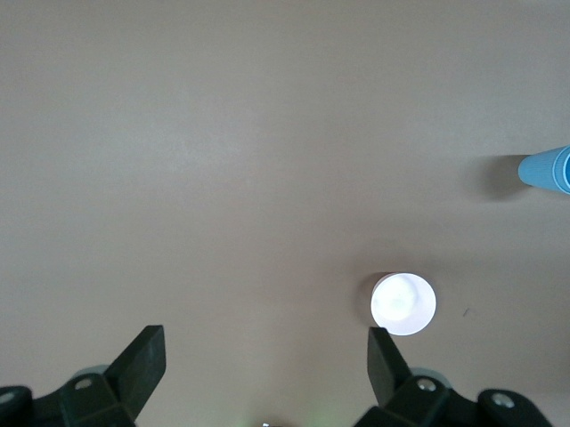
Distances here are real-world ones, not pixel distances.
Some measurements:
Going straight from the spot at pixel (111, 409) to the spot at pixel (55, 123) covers 28 inches.
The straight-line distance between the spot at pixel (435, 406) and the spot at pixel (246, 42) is 26 inches.
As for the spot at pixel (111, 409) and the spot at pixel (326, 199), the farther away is the spot at pixel (326, 199).
